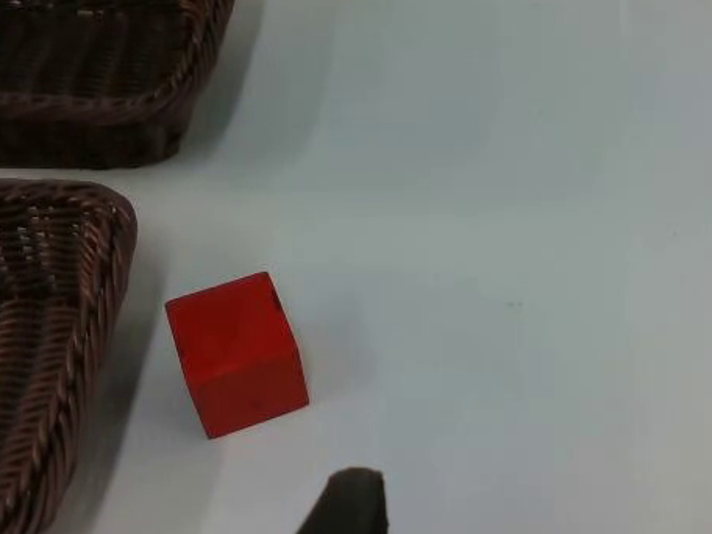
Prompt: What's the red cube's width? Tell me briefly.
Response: 48 mm, roughly.

